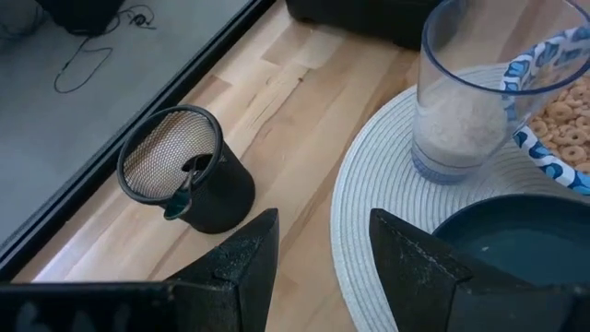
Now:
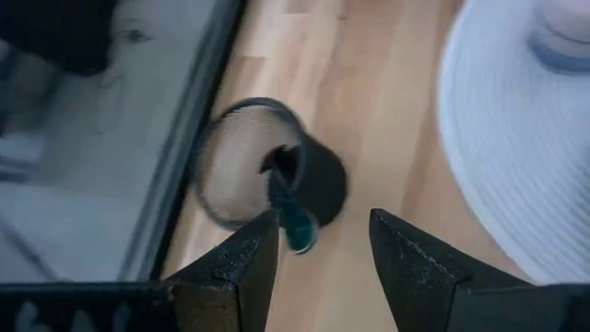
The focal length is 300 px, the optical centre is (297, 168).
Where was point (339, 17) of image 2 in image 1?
[299, 78]
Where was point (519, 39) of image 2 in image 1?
[407, 143]
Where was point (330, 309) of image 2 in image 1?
hidden
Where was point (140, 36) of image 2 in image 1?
[144, 22]
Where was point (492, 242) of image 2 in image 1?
[337, 282]
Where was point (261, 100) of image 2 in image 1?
[202, 110]
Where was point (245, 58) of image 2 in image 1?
[216, 78]
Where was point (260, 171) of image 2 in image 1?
[182, 169]
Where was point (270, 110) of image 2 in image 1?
[206, 121]
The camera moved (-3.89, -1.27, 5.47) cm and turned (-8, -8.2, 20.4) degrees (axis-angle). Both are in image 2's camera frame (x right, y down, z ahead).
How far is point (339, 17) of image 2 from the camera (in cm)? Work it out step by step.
Match in image 1: (299, 78)
Lens distortion: small
Without the rotation = (299, 78) rotated by (8, 8.2, -20.4) degrees = (301, 28)
Shift in x = 301 − 339 = -38 px
Pixels from centre = 301 − 297 = 4 px
Depth = (focal length × move right − pixels from centre × move ahead) / shift = (300 × (-3.89) − 4 × 5.47) / (-38) = (-1167 − 21.88) / (-38) = -1188.88 / (-38) = 31.3 cm
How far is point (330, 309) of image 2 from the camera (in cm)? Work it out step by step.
Match in image 1: hidden, so can't triangulate
Depth ≈ 24.8 cm
